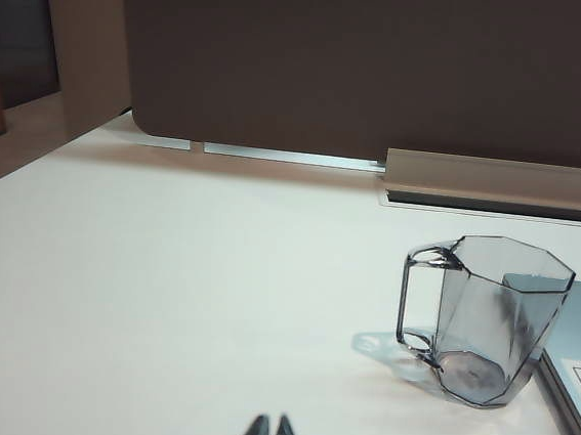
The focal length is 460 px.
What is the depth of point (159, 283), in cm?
43.3
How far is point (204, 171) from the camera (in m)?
0.72
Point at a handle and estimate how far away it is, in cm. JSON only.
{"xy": [445, 260], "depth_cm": 31.6}
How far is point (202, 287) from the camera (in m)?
0.43
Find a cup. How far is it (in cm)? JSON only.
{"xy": [476, 350], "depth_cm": 31.2}
